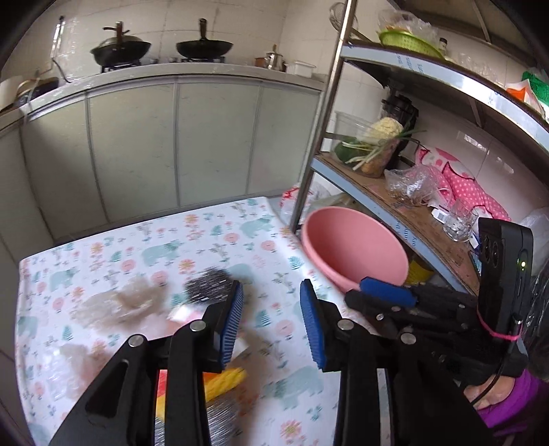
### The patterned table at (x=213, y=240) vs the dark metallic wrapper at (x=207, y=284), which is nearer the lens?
The dark metallic wrapper.

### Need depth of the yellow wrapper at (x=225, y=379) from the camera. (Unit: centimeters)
13.5 cm.

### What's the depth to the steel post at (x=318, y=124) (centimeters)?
59.2 cm.

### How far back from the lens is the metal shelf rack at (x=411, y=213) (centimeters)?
44.8 cm.

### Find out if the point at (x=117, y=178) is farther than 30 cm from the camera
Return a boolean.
True

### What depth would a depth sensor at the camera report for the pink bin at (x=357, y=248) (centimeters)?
48.6 cm.

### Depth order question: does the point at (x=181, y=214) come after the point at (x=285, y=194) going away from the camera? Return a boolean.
False

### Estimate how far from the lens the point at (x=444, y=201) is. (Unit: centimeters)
48.2 cm.

